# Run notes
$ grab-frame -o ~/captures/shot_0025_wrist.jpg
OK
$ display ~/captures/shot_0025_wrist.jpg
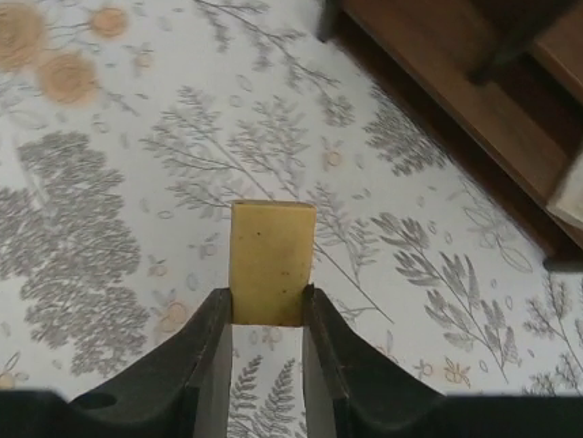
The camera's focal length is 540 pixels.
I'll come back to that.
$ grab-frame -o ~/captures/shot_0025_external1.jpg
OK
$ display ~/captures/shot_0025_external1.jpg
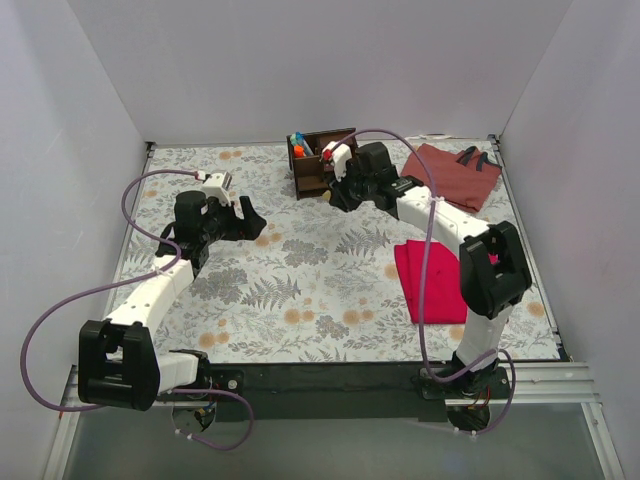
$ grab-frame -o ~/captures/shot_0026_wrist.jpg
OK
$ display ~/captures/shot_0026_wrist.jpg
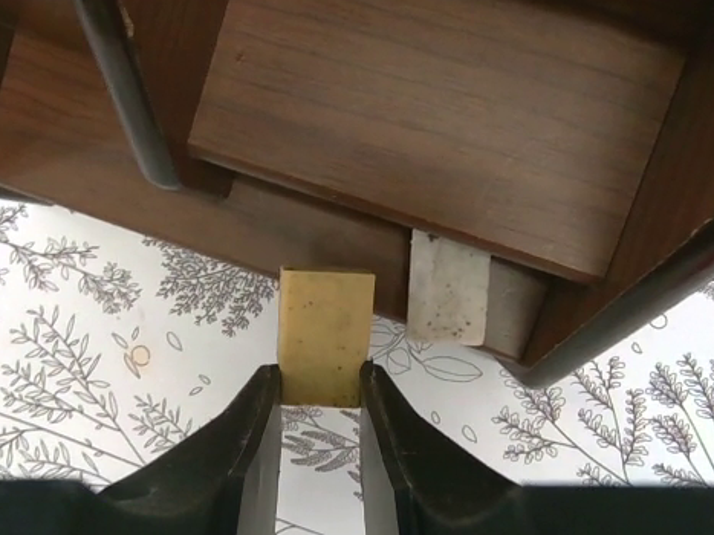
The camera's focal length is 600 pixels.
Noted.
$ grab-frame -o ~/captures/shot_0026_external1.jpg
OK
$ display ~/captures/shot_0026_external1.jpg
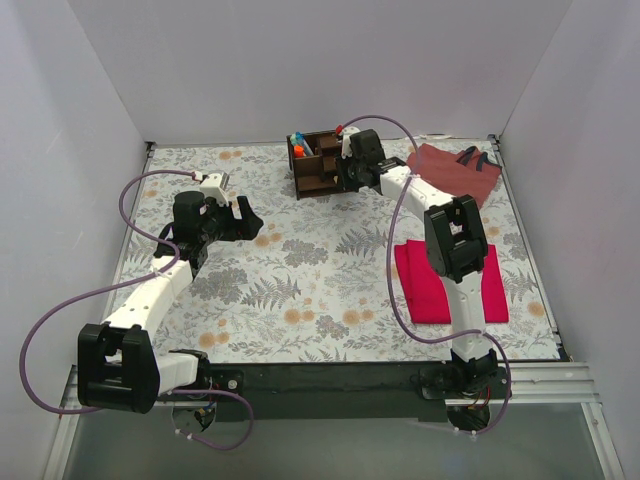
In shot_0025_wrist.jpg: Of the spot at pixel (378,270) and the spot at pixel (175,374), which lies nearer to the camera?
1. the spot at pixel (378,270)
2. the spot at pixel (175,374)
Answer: 2. the spot at pixel (175,374)
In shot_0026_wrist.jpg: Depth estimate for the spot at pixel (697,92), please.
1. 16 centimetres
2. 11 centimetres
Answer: 2. 11 centimetres
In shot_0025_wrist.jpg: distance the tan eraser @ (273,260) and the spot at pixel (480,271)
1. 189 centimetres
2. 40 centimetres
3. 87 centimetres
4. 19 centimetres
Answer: 4. 19 centimetres
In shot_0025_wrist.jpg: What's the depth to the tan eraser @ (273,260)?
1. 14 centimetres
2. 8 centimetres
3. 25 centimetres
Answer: 1. 14 centimetres
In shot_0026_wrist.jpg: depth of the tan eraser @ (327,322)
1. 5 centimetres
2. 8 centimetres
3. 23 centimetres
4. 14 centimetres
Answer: 4. 14 centimetres
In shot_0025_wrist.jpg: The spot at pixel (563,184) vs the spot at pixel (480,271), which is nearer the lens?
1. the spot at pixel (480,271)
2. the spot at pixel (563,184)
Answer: 2. the spot at pixel (563,184)
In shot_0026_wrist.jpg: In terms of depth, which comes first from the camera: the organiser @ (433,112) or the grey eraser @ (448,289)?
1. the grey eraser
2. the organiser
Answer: 2. the organiser
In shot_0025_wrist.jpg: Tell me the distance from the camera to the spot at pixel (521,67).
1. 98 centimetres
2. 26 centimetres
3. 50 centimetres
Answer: 2. 26 centimetres
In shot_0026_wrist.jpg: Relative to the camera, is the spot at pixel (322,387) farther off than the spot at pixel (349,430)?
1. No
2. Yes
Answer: 1. No
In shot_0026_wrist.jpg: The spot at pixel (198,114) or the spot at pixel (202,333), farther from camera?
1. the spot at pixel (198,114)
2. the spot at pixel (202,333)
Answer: 2. the spot at pixel (202,333)
